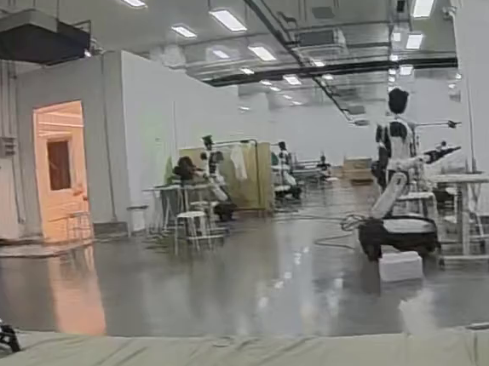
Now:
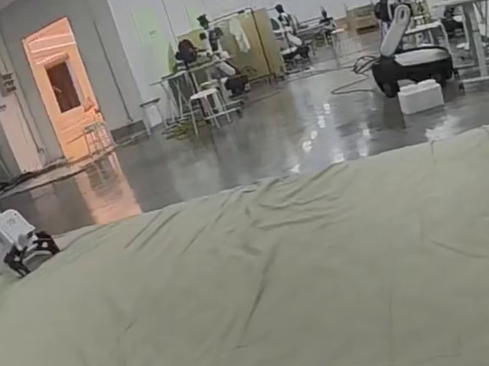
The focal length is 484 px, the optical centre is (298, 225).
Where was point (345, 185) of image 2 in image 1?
[316, 365]
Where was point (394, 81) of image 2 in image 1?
[377, 245]
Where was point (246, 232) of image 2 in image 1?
out of view
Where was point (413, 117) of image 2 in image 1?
[390, 286]
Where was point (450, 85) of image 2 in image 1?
[431, 259]
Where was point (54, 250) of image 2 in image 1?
[14, 347]
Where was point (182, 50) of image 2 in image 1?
[181, 166]
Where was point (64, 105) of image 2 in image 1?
[55, 183]
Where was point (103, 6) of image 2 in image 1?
[117, 100]
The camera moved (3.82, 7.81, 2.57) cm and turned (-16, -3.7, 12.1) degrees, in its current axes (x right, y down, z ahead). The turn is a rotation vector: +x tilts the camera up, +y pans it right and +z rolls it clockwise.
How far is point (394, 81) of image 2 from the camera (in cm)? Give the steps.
Same point in image 1: (377, 245)
Lens distortion: too large to triangulate
Estimated depth ≈ 402.6 cm
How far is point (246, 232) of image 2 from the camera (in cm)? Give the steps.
Same point in image 1: out of view, so can't triangulate
Estimated depth ≈ 97.9 cm
